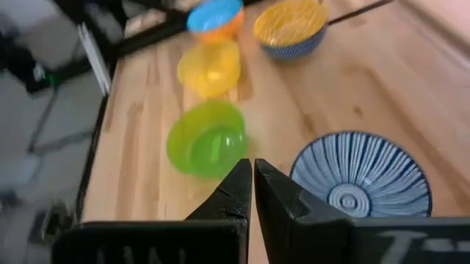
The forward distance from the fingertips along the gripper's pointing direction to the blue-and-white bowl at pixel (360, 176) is 13.3cm.
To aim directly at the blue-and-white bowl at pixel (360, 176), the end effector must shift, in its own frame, down.
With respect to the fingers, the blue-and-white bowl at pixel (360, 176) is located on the right.
